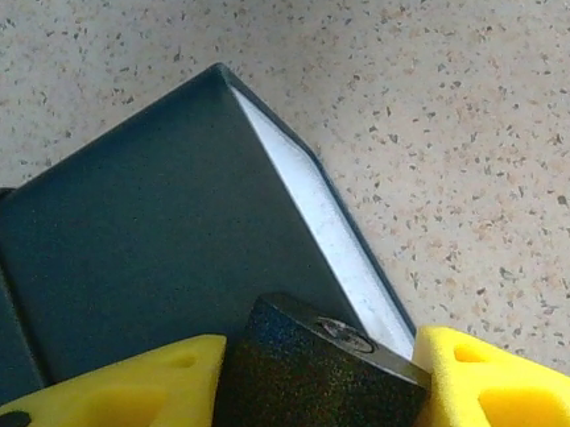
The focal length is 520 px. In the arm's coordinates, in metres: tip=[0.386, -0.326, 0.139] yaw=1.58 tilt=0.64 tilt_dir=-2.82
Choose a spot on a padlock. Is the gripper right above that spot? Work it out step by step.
Padlock: pixel (309, 413)
Spot straight below the gripper: (318, 363)
Offset right in the image ≈ 0.003 m
Offset up in the image ≈ -0.003 m
Image right, in the arm's axes = (cos(yaw), sin(yaw)) = (cos(1.58), sin(1.58)) = (-0.009, 1.000)
Image up, in the arm's axes = (-sin(yaw), cos(yaw)) = (-1.000, -0.009)
Move = offset right · image right + offset up · image up = 0.003 · (-0.009, 1.000) + (-0.003) · (-1.000, -0.009) = (0.003, 0.003) m
Goal = tip + move = (0.386, -0.326) + (0.003, 0.003) = (0.389, -0.323) m
Distance to move = √(0.003² + 0.003²) = 0.004 m
Lined up (within 0.02 m)? 0.004 < 0.02, so yes
